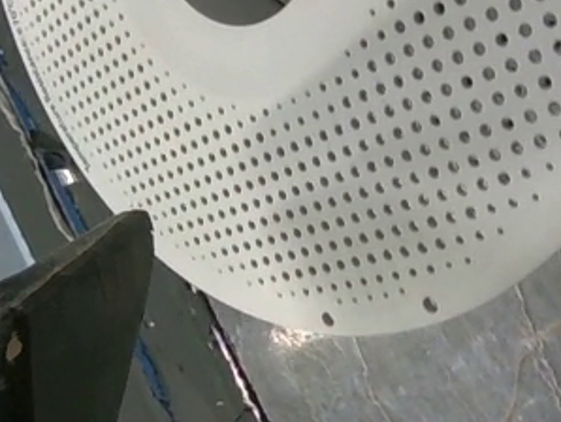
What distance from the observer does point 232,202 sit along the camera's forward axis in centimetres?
17.9

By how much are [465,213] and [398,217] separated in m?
0.016

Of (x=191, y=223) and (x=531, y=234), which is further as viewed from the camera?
(x=191, y=223)

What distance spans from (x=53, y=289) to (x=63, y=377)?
14 millimetres

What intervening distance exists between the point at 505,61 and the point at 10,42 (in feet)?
0.967

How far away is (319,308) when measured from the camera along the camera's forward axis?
6.72 inches

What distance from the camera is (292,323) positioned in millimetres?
179

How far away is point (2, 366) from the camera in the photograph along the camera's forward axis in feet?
0.315

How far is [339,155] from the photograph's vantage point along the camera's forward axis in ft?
0.496

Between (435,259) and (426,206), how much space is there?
0.42 inches

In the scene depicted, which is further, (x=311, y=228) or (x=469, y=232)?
(x=311, y=228)

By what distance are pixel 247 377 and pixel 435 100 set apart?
21.1cm

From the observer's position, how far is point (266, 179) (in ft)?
0.554

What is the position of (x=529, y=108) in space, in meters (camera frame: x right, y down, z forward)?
(0.042, -0.017, 0.119)

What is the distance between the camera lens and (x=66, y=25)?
0.203 metres

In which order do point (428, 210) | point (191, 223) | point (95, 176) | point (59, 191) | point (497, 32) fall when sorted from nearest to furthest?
point (497, 32)
point (428, 210)
point (191, 223)
point (95, 176)
point (59, 191)

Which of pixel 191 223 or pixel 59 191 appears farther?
pixel 59 191

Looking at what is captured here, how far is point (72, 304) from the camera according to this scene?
0.384 feet

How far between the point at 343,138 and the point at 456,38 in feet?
0.113

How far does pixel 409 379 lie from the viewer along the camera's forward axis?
25.3 cm

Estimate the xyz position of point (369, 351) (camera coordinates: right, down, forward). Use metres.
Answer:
(0.032, 0.049, 0.262)

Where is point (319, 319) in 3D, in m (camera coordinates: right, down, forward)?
(0.009, 0.025, 0.172)

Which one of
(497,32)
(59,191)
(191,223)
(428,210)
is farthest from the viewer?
(59,191)
